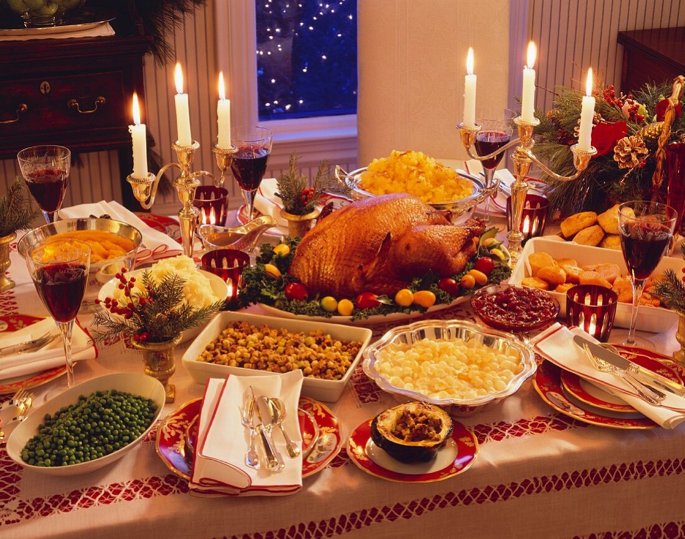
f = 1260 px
The estimated length of the red and white dinner plate located at [309, 430] is 0.27 m.
Relative to the camera, the bowl of green peas located at [88, 424] sits at a depth of 1.80 m.
The camera depth at the silver scalloped serving dish located at [449, 335] is 2.07 m.
The overall length of the silver scalloped serving dish located at [449, 335] works out to 0.28 m.
